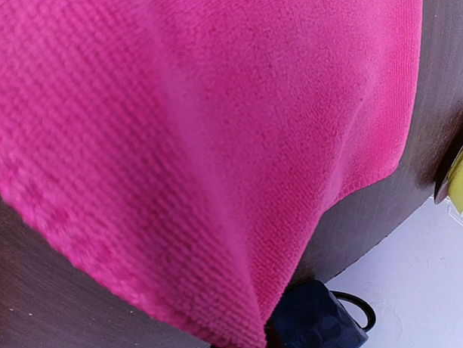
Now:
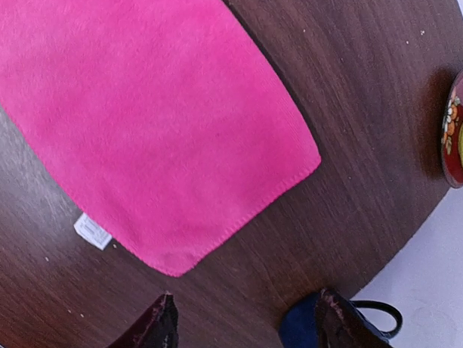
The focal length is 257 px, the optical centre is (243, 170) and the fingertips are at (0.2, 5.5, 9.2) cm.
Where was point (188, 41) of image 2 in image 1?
out of view
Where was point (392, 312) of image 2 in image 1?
[360, 305]
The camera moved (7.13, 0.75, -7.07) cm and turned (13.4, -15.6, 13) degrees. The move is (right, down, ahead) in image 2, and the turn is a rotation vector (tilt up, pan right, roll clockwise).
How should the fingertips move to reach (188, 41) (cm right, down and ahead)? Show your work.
Same point in image 1: out of view, so can't triangulate
Depth ≈ 13.5 cm
Right of the camera ≈ -3.2 cm
Down from the camera ≈ -7.5 cm
Offset = (right, down, depth) - fingertips = (-3.2, -7.5, 13.5) - (0.2, 5.5, 9.2) = (-3.4, -13.0, 4.3) cm
Would the fingertips close on that exact spot? no
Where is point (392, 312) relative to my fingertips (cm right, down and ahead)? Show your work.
Same point in image 1: (360, 305)
Lens distortion: too large to triangulate
Depth ≈ 20.9 cm
Right of the camera ≈ 15.7 cm
Down from the camera ≈ 15.0 cm
Offset = (right, down, depth) - fingertips = (15.7, 15.0, 20.9) - (0.2, 5.5, 9.2) = (15.5, 9.5, 11.7) cm
Would the fingertips close on that exact spot? no
